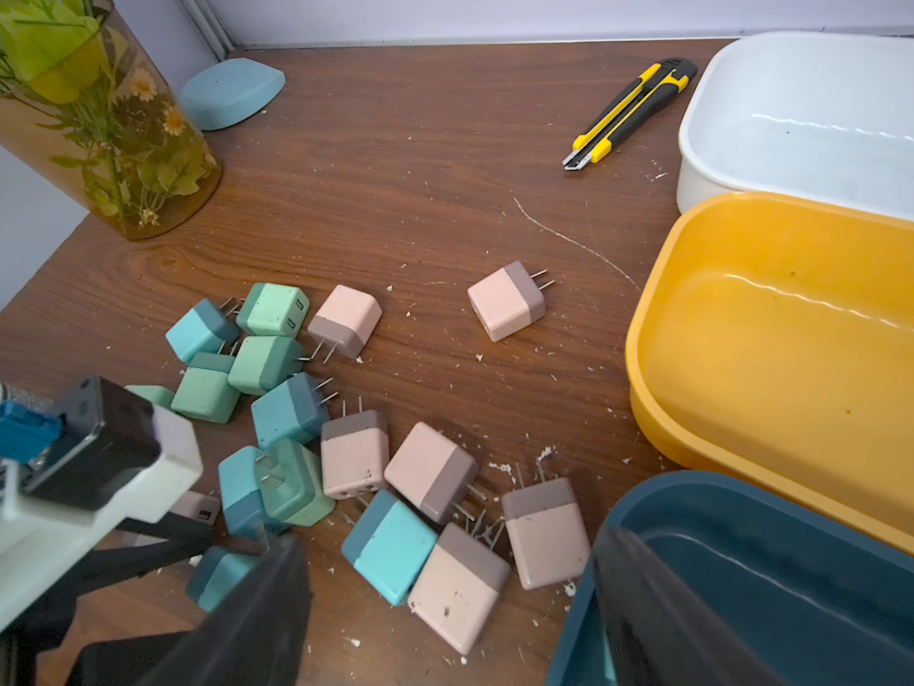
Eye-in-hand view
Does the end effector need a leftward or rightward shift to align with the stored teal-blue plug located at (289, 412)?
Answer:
left
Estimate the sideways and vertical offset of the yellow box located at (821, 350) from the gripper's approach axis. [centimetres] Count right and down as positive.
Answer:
(24.6, 5.0)
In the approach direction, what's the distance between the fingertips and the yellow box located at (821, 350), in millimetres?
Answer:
176
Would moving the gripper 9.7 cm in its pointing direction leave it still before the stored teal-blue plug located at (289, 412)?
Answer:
yes
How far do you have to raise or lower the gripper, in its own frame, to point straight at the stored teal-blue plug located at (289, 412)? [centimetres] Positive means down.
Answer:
11.1
